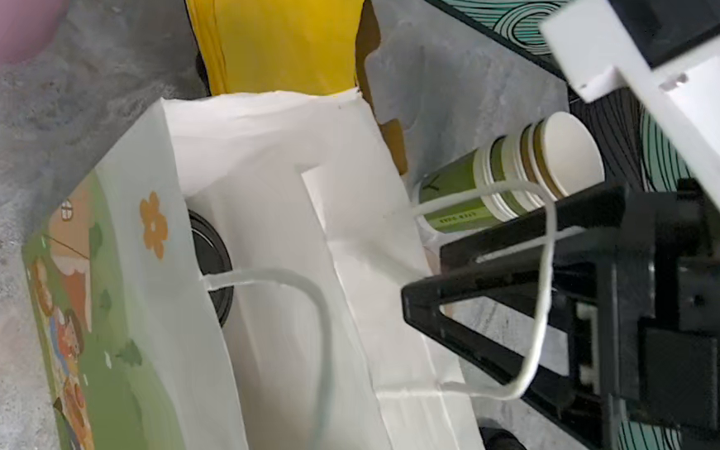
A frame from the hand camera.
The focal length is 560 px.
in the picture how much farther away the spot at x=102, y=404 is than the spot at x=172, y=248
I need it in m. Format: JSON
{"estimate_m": 0.082}

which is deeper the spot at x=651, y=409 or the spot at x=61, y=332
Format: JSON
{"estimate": "spot at x=61, y=332"}

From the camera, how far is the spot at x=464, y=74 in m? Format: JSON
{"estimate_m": 0.818}

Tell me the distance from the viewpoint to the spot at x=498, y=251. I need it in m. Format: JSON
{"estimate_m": 0.260}

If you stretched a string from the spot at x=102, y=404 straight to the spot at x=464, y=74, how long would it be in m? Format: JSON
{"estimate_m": 0.663}

